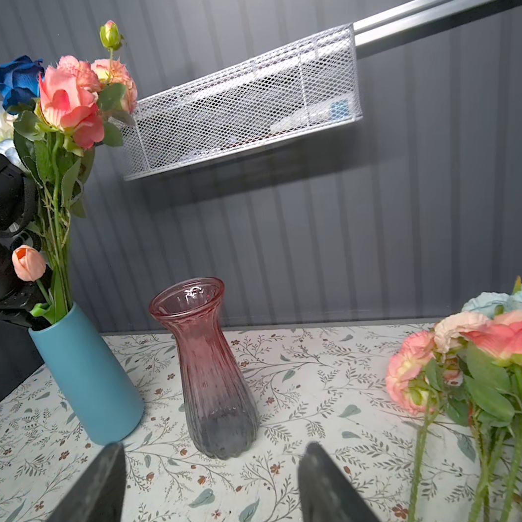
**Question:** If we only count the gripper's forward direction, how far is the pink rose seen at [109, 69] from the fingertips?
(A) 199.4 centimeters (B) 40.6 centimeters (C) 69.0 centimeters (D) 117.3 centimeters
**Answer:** (B) 40.6 centimeters

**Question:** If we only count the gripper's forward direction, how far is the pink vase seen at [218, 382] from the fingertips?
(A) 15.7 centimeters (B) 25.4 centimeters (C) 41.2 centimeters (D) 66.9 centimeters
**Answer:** (B) 25.4 centimeters

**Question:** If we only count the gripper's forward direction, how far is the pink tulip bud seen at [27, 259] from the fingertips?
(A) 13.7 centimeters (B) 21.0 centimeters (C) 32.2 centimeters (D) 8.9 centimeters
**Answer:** (C) 32.2 centimeters

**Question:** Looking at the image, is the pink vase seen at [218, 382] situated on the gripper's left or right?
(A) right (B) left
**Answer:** (A) right

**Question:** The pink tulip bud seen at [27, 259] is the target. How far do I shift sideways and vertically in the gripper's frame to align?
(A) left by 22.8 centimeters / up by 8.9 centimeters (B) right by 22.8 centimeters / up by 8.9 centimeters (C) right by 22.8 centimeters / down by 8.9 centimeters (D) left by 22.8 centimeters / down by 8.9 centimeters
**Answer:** (D) left by 22.8 centimeters / down by 8.9 centimeters

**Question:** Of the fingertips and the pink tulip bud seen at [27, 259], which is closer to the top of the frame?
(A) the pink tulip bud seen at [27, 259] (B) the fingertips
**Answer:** (A) the pink tulip bud seen at [27, 259]

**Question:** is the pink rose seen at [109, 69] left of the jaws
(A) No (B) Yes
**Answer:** (B) Yes

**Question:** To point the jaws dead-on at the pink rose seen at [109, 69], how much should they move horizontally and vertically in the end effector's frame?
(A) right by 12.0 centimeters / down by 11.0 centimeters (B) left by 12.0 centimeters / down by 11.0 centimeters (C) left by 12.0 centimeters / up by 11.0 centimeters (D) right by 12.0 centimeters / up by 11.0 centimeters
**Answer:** (C) left by 12.0 centimeters / up by 11.0 centimeters

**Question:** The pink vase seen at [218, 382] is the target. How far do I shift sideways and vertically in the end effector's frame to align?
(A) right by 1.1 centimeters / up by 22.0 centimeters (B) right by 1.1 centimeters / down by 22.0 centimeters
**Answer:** (B) right by 1.1 centimeters / down by 22.0 centimeters

